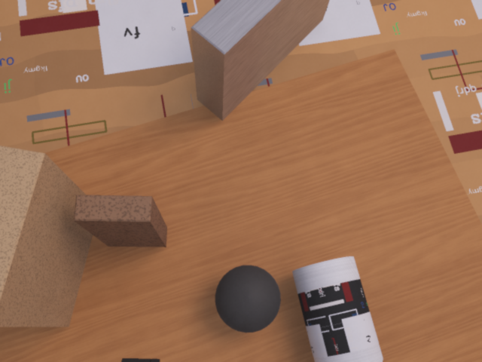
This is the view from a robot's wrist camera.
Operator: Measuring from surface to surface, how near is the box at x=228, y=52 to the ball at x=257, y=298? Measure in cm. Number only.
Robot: 11.4
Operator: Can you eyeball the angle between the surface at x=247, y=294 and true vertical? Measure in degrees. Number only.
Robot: 84
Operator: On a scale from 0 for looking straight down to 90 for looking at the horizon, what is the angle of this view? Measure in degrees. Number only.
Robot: 17
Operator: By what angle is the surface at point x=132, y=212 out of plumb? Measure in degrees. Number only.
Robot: 90
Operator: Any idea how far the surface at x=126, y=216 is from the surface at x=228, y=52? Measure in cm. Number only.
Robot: 11.2
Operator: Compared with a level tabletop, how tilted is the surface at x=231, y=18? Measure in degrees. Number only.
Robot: 0
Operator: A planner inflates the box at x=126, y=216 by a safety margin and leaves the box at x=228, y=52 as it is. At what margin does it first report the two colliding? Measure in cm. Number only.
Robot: 9.2
